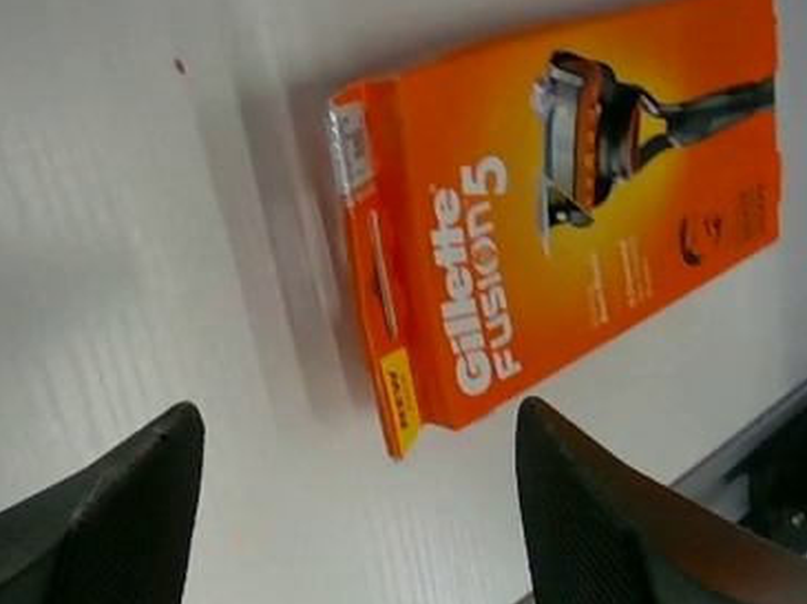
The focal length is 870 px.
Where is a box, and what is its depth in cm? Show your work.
Location: (547, 184)
Opposite edges: (536, 30), (607, 340)
Span in pixels = sqrt((607 - 536)**2 + (340 - 30)**2) = 318 px
Actual span ~ 10.0 cm
Distance = focal length * actual span / span in pixels = 870 * 10.0 / 318 = 27.4 cm
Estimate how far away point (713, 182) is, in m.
0.301
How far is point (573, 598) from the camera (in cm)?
10.6
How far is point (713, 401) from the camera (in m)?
0.369
